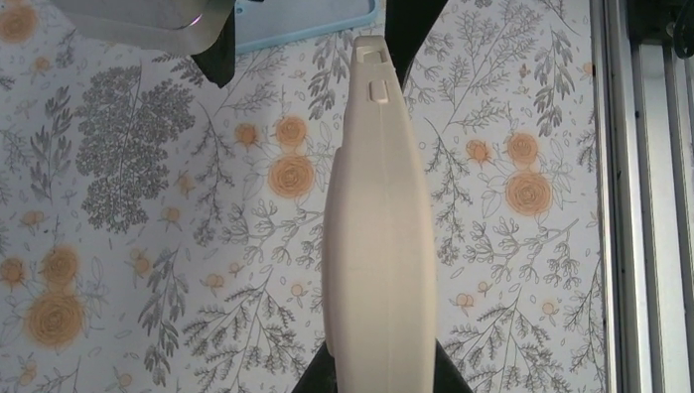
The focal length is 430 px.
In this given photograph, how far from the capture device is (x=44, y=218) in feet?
1.235

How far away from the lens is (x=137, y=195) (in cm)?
37.7

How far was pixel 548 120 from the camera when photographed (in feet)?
1.221

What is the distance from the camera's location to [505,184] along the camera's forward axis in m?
0.361

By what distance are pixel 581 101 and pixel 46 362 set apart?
49.8cm

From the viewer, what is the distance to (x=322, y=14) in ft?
1.335

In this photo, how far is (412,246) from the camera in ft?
0.209

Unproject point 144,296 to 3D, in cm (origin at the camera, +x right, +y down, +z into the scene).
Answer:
(-16.3, 8.1, 35.6)

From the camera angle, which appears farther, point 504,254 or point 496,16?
point 496,16

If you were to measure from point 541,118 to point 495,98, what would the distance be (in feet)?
0.145

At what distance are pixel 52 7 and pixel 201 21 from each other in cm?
42.4

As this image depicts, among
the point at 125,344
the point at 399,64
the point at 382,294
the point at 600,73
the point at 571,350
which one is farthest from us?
the point at 600,73

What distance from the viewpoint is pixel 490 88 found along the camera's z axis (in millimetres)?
382

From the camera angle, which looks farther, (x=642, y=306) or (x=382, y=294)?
(x=642, y=306)

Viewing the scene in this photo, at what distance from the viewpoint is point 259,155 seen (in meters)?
0.379

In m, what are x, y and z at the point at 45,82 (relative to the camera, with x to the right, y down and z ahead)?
(-0.275, -0.104, 0.407)

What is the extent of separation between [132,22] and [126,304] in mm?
307

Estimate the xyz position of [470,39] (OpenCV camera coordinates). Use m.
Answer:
(0.115, -0.147, 0.394)

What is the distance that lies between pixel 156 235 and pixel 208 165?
7.2cm

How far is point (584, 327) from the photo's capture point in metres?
0.331

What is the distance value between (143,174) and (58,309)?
12.7 cm

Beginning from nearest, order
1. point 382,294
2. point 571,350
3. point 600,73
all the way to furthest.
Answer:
point 382,294 < point 571,350 < point 600,73

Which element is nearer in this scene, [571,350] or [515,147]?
[571,350]
